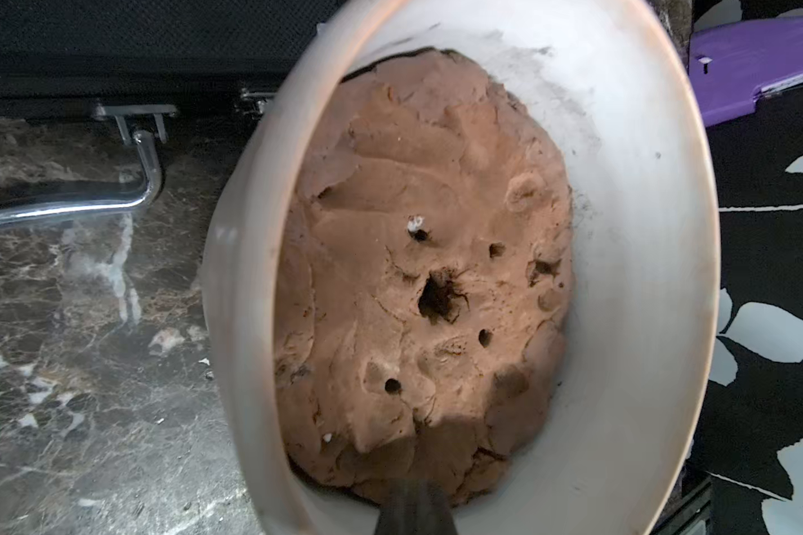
Input: Looking at the wrist feed, should the fingers be moved up or down to point at the lumpy brown mass located at (449, 171)? Tell me briefly.
Output: It has to go up to point at the lumpy brown mass located at (449, 171).
Input: Does the TCP fall short of the lumpy brown mass located at (449, 171) after 1.1 in along its heading? Yes or no?
Output: yes
Input: The gripper needs to line up with the lumpy brown mass located at (449, 171); what side-to-side move does that take? Tell me briefly.
Output: 0.4 in to the right, approximately.
